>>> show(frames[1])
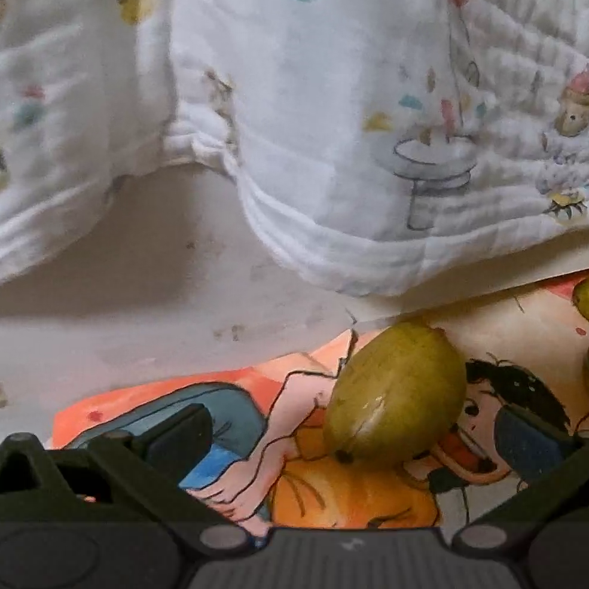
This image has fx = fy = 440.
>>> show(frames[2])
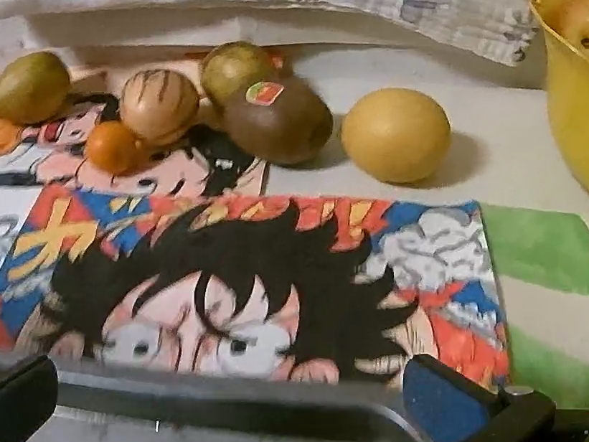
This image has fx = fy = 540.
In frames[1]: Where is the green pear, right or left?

right

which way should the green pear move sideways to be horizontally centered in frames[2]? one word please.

right

